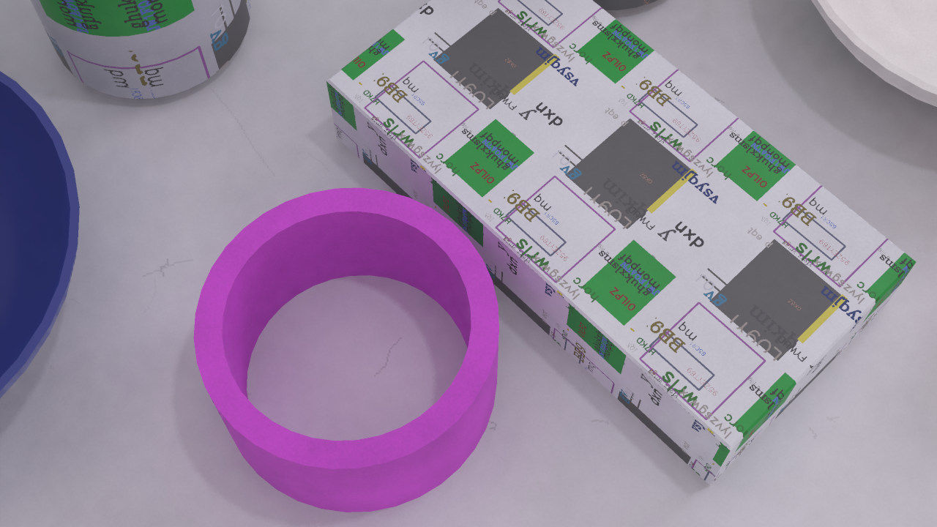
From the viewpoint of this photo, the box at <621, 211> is 42.7 centimetres away.
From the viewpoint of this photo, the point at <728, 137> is 43.9 centimetres away.
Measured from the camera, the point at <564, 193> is 43.0 centimetres away.
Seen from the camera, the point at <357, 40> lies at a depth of 50.3 centimetres.
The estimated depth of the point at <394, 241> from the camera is 43.1 centimetres.
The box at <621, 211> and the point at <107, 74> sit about 19.2 centimetres from each other.
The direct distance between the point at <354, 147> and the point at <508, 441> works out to 12.2 centimetres.
